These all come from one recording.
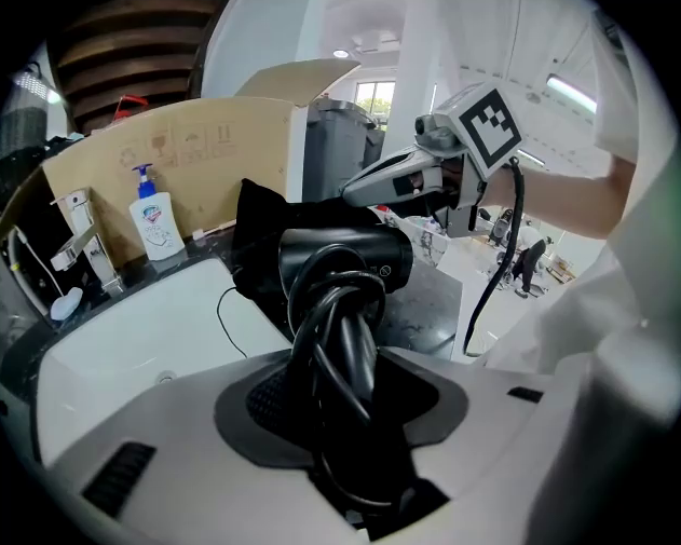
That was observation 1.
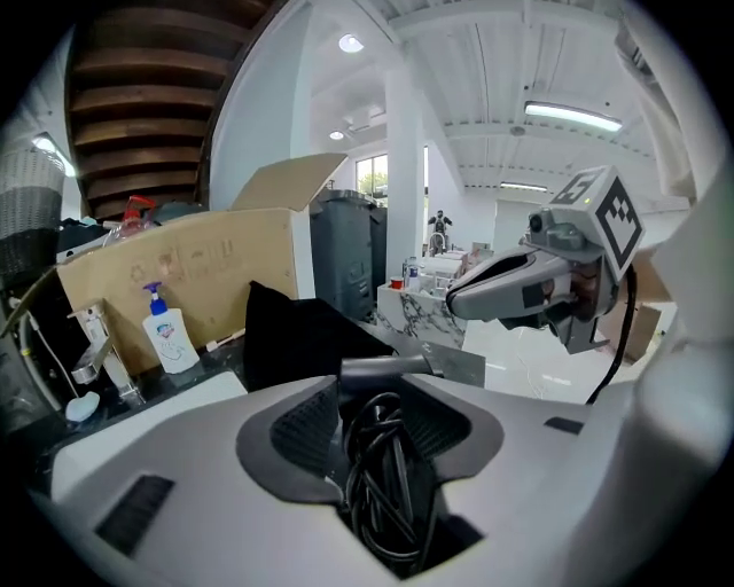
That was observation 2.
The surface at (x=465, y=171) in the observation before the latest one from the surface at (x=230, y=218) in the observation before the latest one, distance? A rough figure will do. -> 44 centimeters
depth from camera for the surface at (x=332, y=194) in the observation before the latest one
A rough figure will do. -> 94 centimeters
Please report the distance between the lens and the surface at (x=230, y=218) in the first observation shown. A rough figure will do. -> 33 centimeters
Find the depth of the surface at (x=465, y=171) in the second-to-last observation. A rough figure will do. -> 10 centimeters
